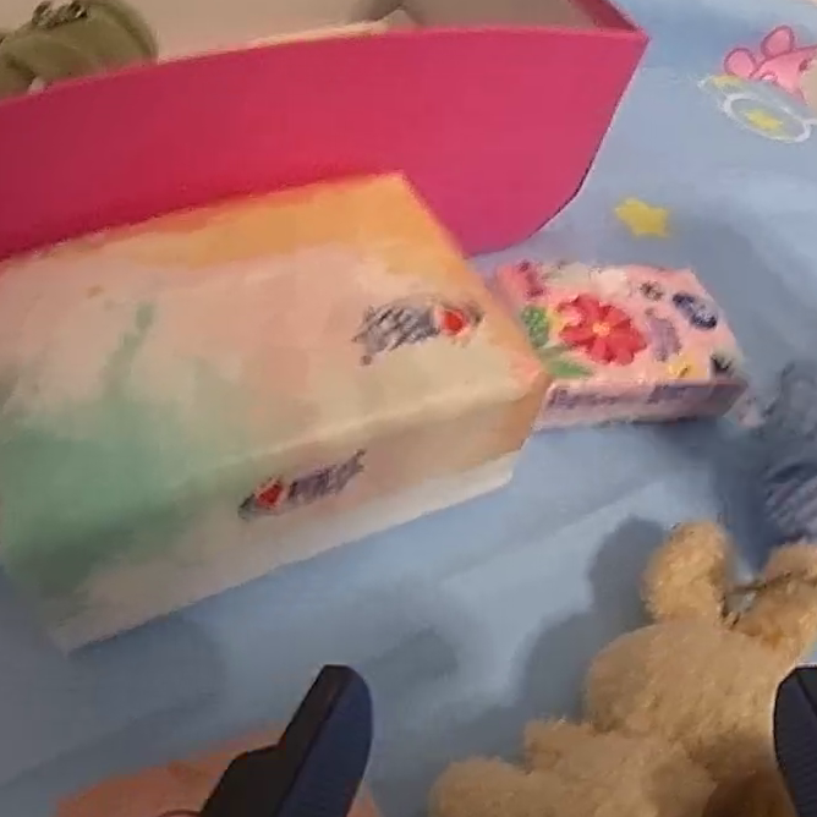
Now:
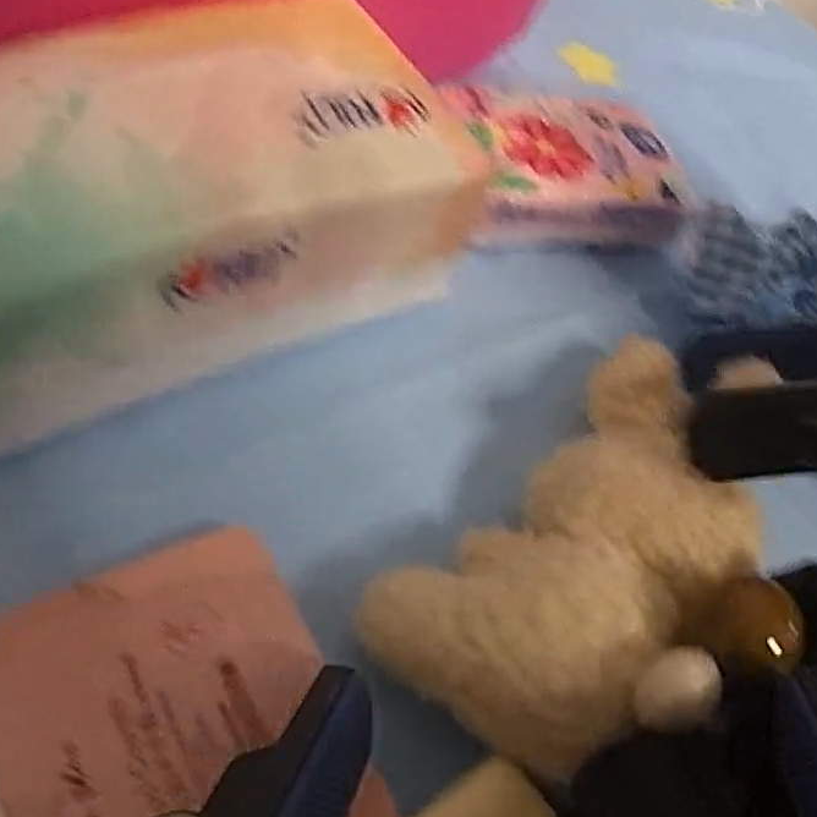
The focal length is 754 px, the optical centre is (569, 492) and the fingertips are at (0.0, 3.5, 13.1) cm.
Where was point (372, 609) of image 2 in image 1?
[442, 799]
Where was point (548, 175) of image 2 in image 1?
[603, 360]
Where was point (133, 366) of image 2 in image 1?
[214, 564]
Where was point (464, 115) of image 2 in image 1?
[518, 302]
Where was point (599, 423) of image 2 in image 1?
[655, 612]
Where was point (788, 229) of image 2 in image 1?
out of view
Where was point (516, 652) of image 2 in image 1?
out of view
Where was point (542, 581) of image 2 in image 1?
[596, 784]
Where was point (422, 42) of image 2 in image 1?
[476, 221]
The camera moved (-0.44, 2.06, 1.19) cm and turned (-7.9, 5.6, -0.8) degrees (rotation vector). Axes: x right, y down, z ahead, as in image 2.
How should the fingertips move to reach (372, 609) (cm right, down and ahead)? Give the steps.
Match in image 1: (442, 799)
Lens distortion: too large to triangulate
Depth by eye ≈ 14.0 cm
Right of the camera ≈ -3.8 cm
Down from the camera ≈ 2.3 cm
Offset = (right, down, depth) - fingertips = (-3.8, 2.3, 14.0) - (0.0, 3.5, 13.1) = (-3.8, -1.2, 0.9) cm
Would closing now pinch that exact spot? maybe
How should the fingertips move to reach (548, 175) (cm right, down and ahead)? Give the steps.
Match in image 1: (603, 360)
Lens distortion: too large to triangulate
Depth by eye ≈ 19.7 cm
Right of the camera ≈ -0.6 cm
Down from the camera ≈ -8.8 cm
Offset = (right, down, depth) - fingertips = (-0.6, -8.8, 19.7) - (0.0, 3.5, 13.1) = (-0.6, -12.3, 6.6) cm
Would closing now pinch that exact spot? no
